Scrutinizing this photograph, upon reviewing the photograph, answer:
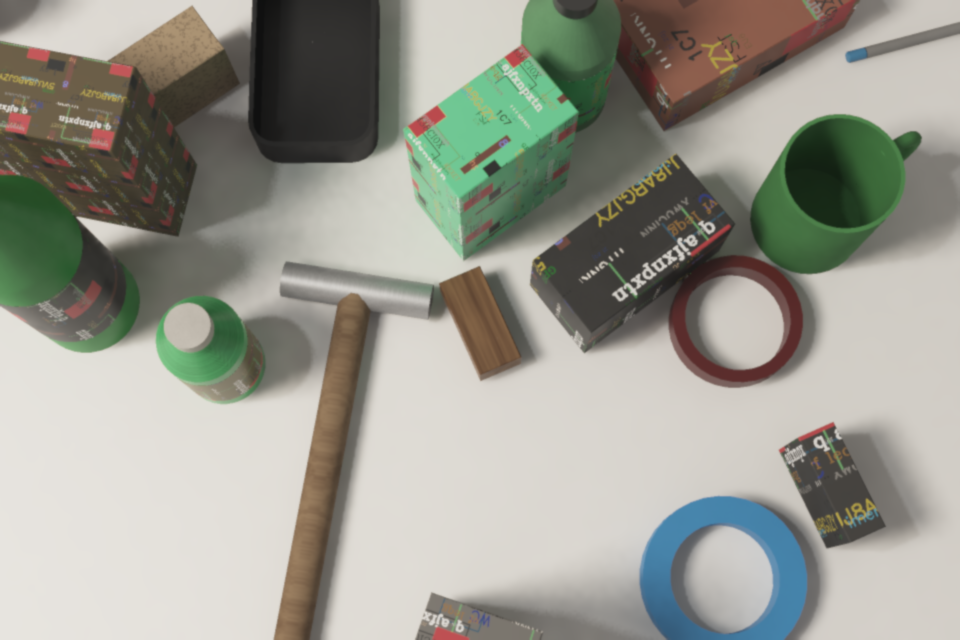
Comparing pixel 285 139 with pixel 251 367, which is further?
pixel 285 139

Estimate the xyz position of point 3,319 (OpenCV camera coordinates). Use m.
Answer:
(-0.354, 0.000, 1.033)

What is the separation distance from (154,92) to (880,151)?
515mm

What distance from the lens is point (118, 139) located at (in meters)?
0.868

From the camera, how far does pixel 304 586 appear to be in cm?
96.4

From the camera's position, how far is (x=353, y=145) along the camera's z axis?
40.26 inches

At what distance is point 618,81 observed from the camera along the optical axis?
107.1 centimetres

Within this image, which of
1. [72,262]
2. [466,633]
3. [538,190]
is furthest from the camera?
[538,190]

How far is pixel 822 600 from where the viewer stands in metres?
0.985

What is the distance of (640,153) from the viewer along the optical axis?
1.059 m

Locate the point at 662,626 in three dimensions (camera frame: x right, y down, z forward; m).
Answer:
(0.126, 0.211, 0.958)

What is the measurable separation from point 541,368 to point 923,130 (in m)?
0.347

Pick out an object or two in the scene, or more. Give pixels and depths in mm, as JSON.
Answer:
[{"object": "hammer", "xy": [333, 416], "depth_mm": 990}]

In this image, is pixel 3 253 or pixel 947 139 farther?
pixel 947 139

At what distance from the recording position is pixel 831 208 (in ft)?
3.425

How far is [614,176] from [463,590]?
329 millimetres

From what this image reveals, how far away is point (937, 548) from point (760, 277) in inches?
9.08

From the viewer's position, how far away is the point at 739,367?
102.2 cm
